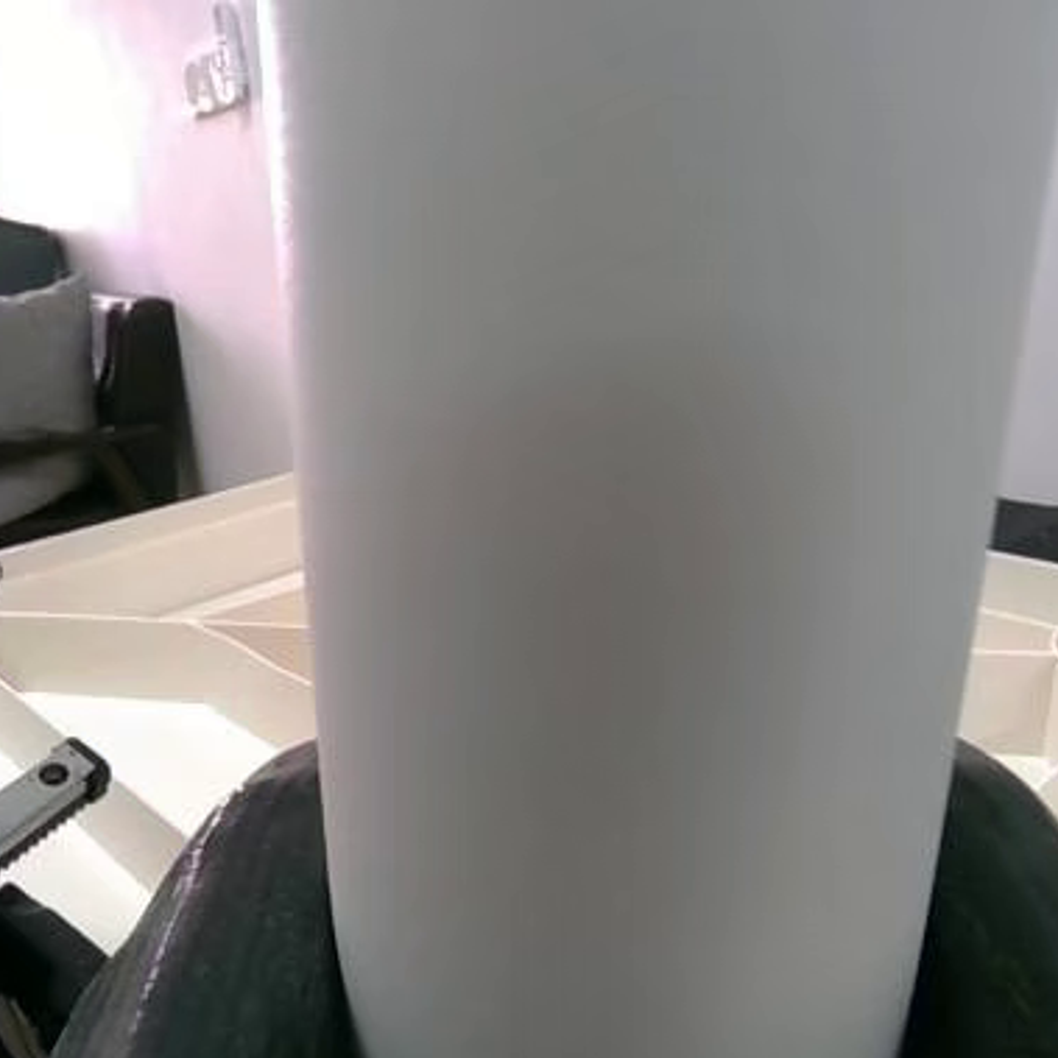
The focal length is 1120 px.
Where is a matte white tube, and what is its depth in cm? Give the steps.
Pixel: (702, 766)
Edges: (319, 669), (961, 669)
Apparent span = 961 - 319 = 642 px
Actual span ≈ 3.3 cm
Depth = focal length × actual span / apparent span = 1120 × 3.3 / 642 = 5.8 cm
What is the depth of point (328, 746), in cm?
6.0
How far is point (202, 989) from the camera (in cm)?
5.8
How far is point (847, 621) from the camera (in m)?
0.054
